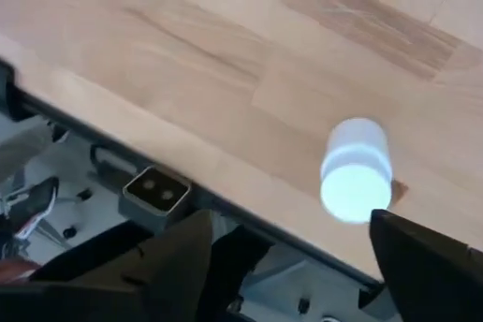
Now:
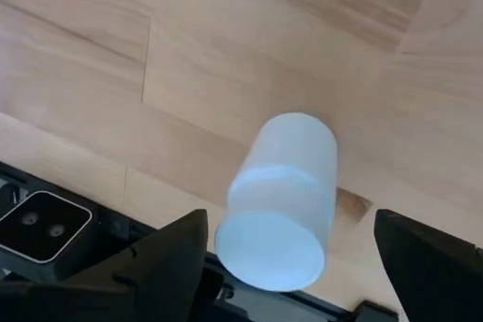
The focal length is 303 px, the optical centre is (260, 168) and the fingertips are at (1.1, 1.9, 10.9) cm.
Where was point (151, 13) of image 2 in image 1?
[272, 45]
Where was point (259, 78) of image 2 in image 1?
[339, 92]
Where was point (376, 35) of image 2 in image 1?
[420, 70]
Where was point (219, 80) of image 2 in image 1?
[311, 93]
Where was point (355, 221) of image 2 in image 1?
[395, 200]
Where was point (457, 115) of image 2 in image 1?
[473, 125]
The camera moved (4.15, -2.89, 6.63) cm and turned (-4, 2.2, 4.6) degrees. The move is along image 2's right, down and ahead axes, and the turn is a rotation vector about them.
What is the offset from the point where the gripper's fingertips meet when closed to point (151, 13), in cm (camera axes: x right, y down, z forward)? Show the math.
Same point in image 1: (272, 45)
Lens distortion: small
Without the rotation = (272, 45) rotated by (4, -2.2, -4.6) degrees = (249, 20)
Parallax in x = 249 - 151 = 98 px
Pixels from centre = 249 - 260 = -11 px
Depth = (focal length * move right - pixels from centre * move ahead) / parallax = (303 * 4.15 - (-11) * 6.63) / 98 = (1257.45 - (-72.93)) / 98 = 1330.38 / 98 = 13.6 cm
Right of the camera ~ -5.0 cm
Down from the camera ~ -7.1 cm
Offset = (right, down, depth) - fingertips = (-5.0, -7.1, 13.6) - (1.1, 1.9, 10.9) = (-6.1, -9.0, 2.7) cm
Between the fingers? no
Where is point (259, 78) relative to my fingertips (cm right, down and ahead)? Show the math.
Same point in image 1: (339, 92)
Lens distortion: small
Without the rotation = (339, 92) rotated by (4, -2.2, -4.6) degrees = (321, 64)
Parallax in x = 321 - 259 = 62 px
Pixels from centre = 321 - 260 = 61 px
Depth = (focal length * move right - pixels from centre * move ahead) / parallax = (303 * 4.15 - 61 * 6.63) / 62 = (1257.45 - 404.43) / 62 = 853.02 / 62 = 13.8 cm
Right of the camera = (x - centre x) * depth / focal length = (259 - 260) * 13.8 / 303 = 0.0 cm
Down from the camera = (y - centre y) * depth / focal length = (78 - 168) * 13.8 / 303 = -4.1 cm
Offset = (right, down, depth) - fingertips = (0.0, -4.1, 13.8) - (1.1, 1.9, 10.9) = (-1.1, -6.0, 2.9) cm
Between the fingers? no
